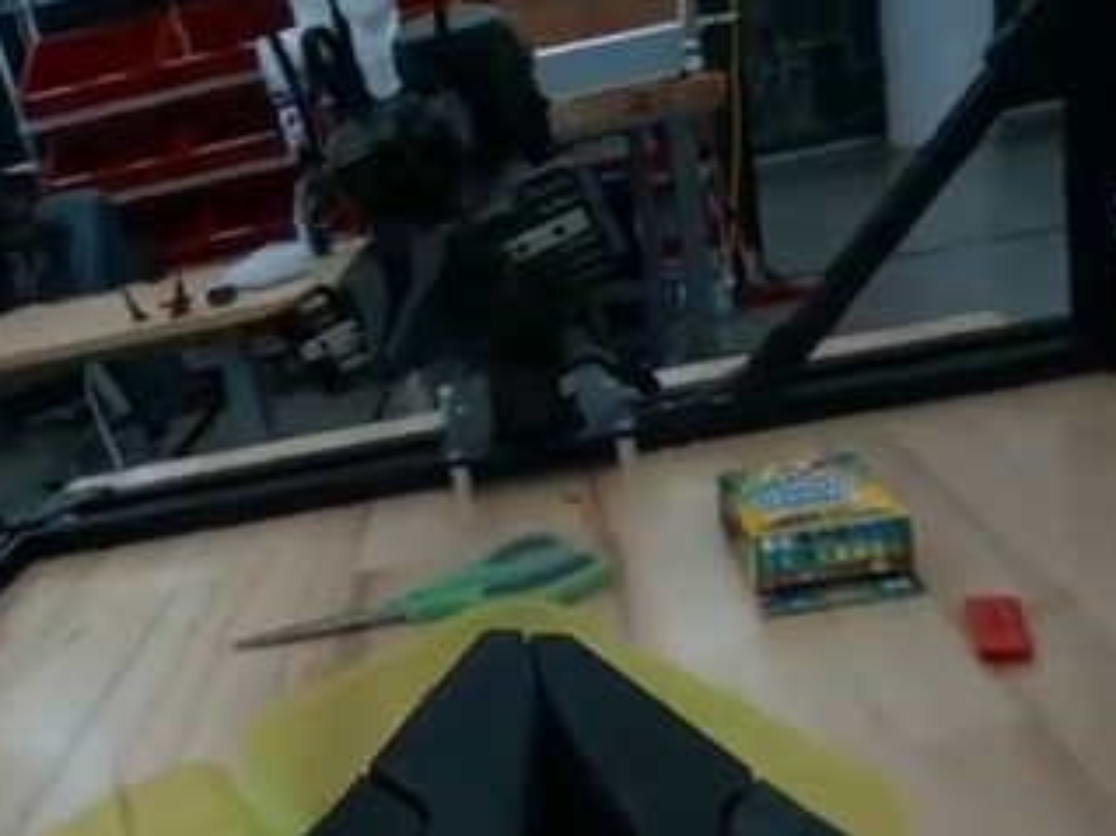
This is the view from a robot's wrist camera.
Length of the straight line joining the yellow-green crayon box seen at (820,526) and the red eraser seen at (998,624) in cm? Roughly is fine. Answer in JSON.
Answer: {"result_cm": 9}
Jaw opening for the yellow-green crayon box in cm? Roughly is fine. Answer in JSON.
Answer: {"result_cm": 8}
